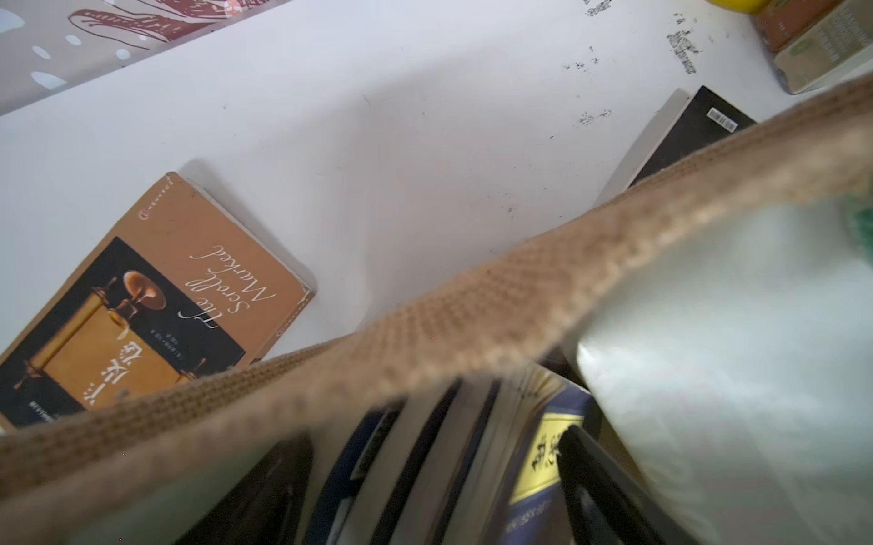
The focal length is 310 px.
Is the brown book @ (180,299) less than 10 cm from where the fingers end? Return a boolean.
False

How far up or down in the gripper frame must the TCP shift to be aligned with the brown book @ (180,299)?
4.3 cm down

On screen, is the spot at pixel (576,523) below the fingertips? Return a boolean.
True

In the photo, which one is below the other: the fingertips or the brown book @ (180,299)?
The fingertips

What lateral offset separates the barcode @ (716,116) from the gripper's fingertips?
24.9 cm to the right

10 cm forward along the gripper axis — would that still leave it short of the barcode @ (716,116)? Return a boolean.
True

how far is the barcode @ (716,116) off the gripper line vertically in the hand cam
7.7 cm up

